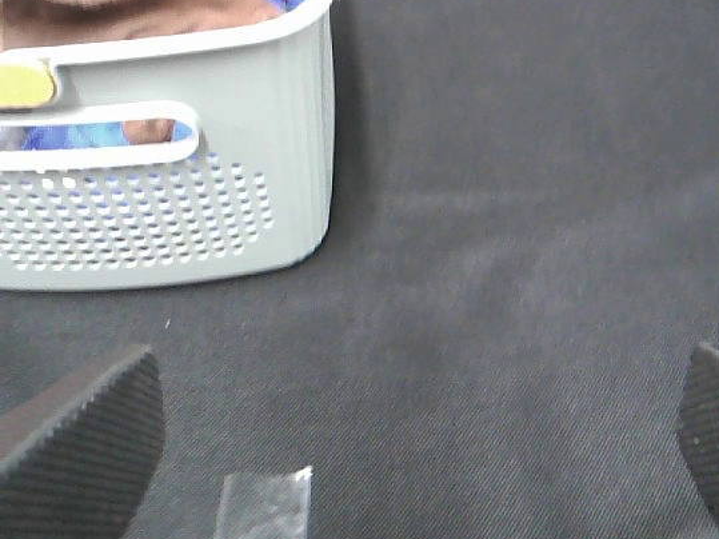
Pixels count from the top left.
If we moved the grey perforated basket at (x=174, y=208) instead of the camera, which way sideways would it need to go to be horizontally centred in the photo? right
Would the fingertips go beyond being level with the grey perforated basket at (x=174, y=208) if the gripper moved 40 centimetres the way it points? yes
